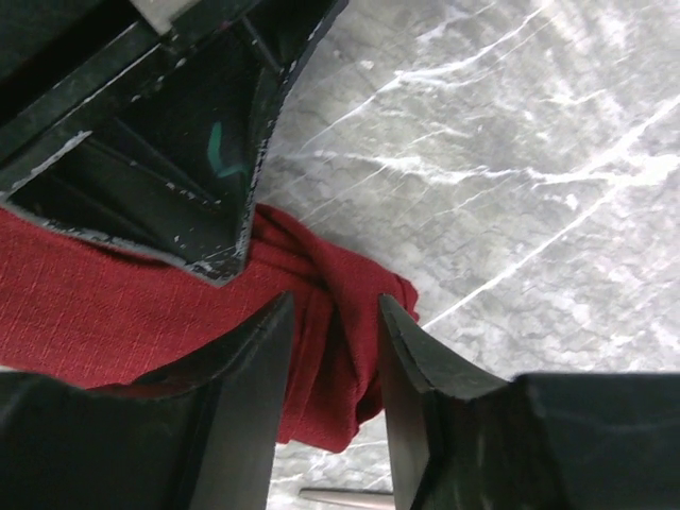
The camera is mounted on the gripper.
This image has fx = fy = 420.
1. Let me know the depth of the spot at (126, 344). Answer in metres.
0.149 metres
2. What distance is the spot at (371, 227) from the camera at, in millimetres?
179 millimetres
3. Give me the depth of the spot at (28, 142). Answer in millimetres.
76 millimetres
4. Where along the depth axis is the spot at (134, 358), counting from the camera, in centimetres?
15.1 centimetres
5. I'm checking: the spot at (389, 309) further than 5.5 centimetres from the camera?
yes
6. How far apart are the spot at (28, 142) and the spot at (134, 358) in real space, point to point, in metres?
0.098 metres
